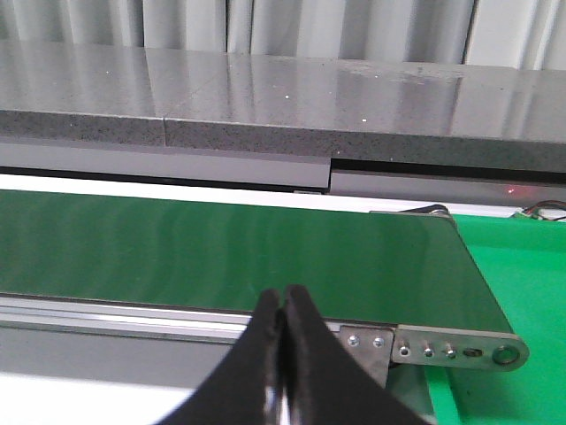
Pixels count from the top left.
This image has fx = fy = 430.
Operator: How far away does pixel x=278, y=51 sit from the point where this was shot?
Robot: Pixel x=278, y=51 is at a depth of 112.4 cm.
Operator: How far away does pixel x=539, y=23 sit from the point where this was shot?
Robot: Pixel x=539, y=23 is at a depth of 102.6 cm.
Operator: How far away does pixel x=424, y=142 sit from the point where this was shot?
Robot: Pixel x=424, y=142 is at a depth of 54.5 cm.
